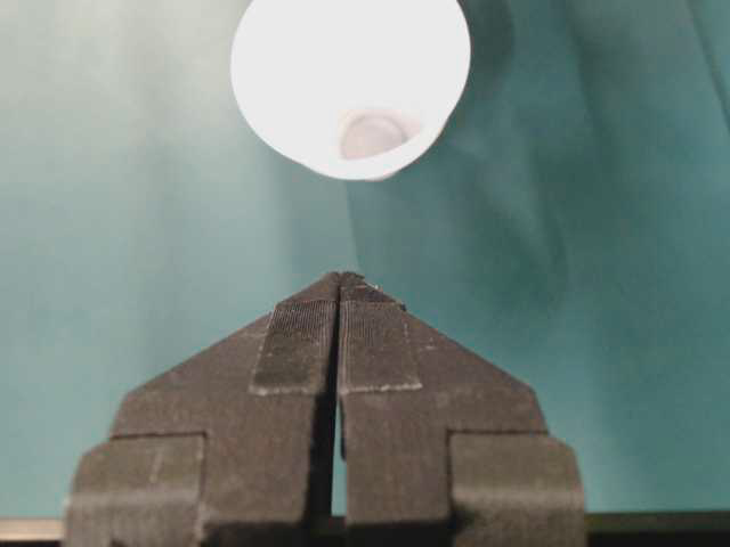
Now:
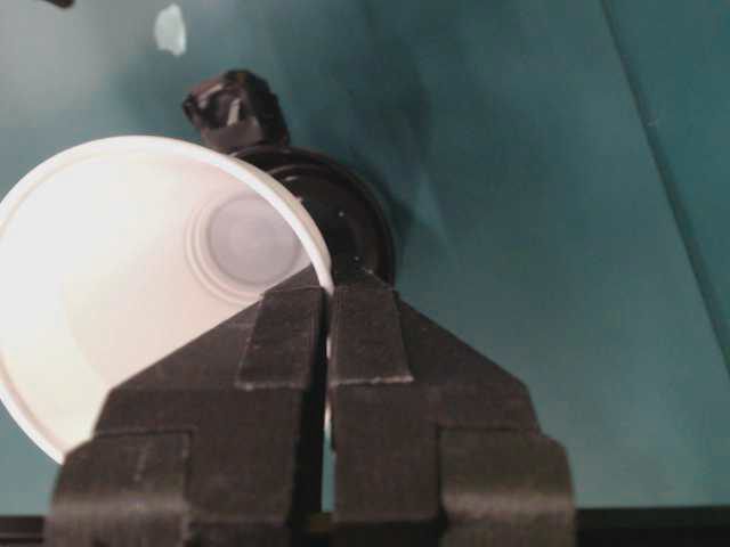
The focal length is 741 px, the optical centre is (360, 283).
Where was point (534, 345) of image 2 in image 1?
[557, 90]
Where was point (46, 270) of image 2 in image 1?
out of view
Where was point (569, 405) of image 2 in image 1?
[585, 147]
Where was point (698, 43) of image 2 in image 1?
out of view
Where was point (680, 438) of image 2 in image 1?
[691, 190]
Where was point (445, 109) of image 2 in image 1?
out of view
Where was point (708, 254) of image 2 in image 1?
[721, 30]
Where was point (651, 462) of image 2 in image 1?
[662, 211]
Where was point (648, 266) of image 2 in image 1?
[666, 32]
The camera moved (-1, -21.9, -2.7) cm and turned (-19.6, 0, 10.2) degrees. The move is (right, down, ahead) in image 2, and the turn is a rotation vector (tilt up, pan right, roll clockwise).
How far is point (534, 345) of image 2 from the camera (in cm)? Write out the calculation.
Same point in image 1: (557, 90)
Lens distortion: small
Corrected for the turn = (557, 90) rotated by (19.6, 0, -10.2) degrees = (523, -260)
Parallax in y = -260 - 345 = -605 px
Pixels from centre = -260 - 283 = -543 px
Depth = (focal length * move down - pixels from centre * move ahead) / parallax = (741 * (-21.9) - (-543) * (-2.7)) / (-605) = (-16227.9 - 1466.1) / (-605) = -17694 / (-605) = 29.2 cm
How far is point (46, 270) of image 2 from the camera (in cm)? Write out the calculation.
Same point in image 1: out of view, so can't triangulate
Depth: about 17.8 cm
